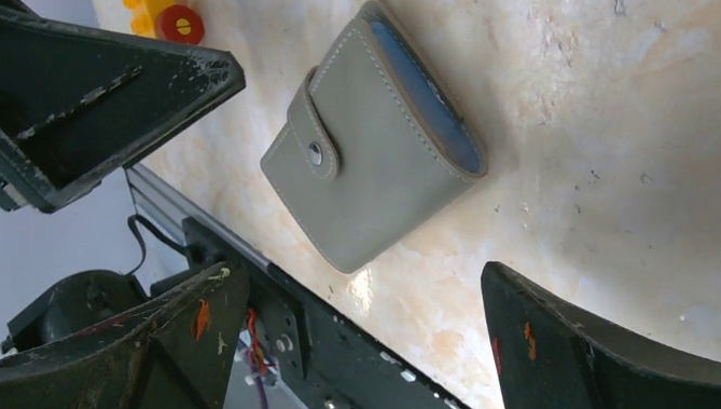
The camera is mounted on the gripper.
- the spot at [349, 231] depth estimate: 8.2 inches
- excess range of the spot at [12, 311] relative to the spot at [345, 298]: 11.3 inches
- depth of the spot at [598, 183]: 5.4 inches
